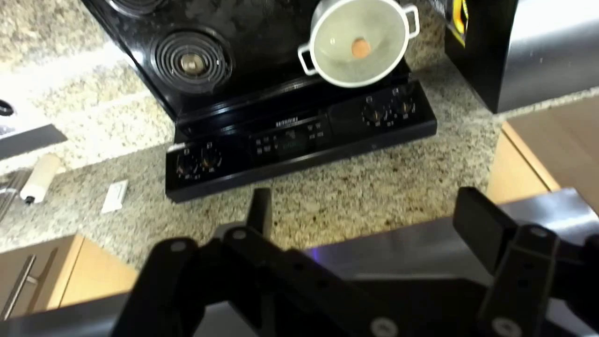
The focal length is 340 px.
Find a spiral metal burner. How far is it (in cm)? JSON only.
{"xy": [190, 57], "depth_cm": 95.1}
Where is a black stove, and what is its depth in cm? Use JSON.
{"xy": [269, 122], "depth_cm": 99.8}
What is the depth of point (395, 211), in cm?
84.0
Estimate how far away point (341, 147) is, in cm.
91.8
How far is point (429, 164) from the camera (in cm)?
90.1
